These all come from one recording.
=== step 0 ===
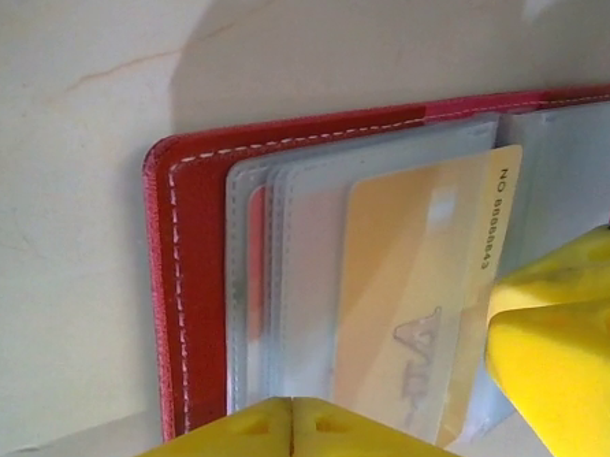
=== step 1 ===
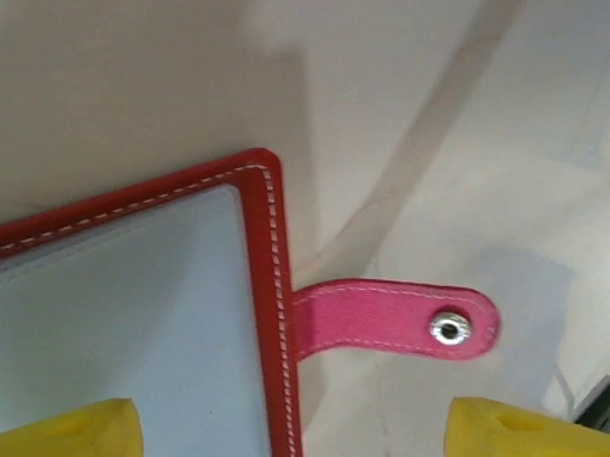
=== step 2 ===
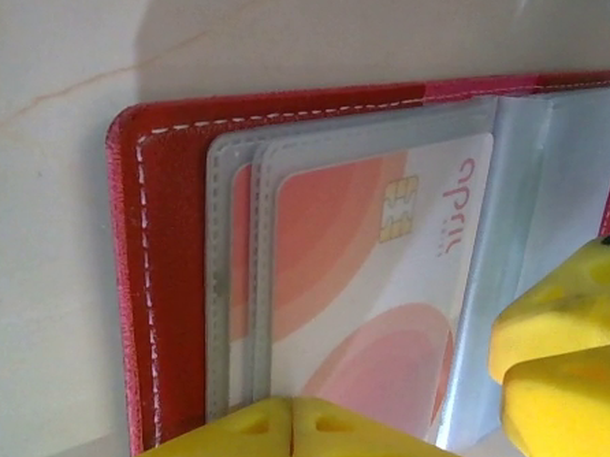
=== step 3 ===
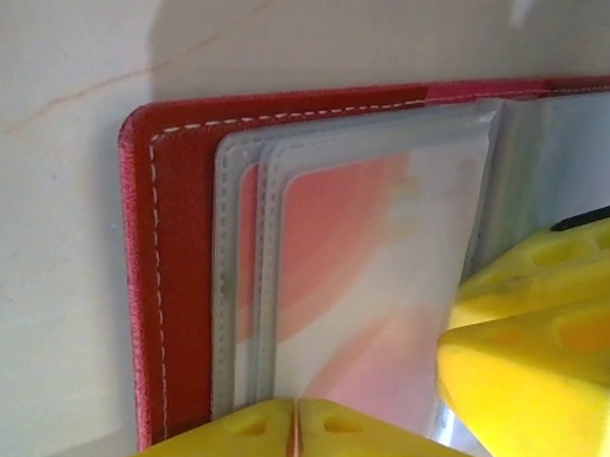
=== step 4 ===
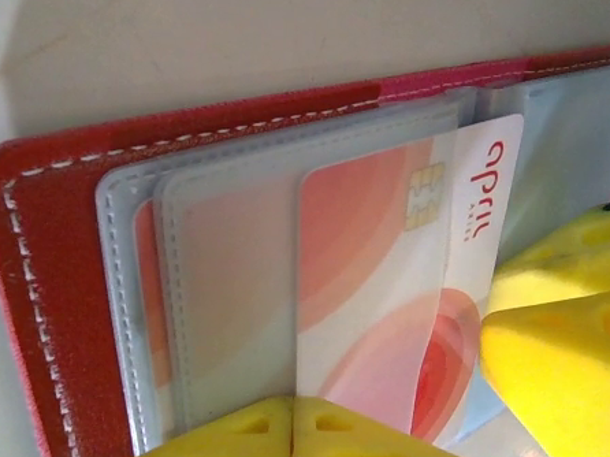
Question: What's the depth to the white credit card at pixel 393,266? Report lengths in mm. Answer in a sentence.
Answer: That's 95 mm.

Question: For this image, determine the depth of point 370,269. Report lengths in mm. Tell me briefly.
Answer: Approximately 92 mm.

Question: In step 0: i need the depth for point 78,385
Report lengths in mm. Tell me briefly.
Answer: Looks like 83 mm.

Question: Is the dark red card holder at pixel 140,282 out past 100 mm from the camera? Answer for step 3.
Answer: Nope

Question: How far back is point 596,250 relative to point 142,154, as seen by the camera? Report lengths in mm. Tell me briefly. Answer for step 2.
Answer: About 58 mm.

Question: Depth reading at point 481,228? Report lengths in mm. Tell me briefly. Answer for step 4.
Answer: About 109 mm.

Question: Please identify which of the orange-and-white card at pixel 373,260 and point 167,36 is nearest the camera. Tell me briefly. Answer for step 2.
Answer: Point 167,36, it seems.

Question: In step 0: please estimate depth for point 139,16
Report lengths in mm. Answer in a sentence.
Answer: That's 70 mm.

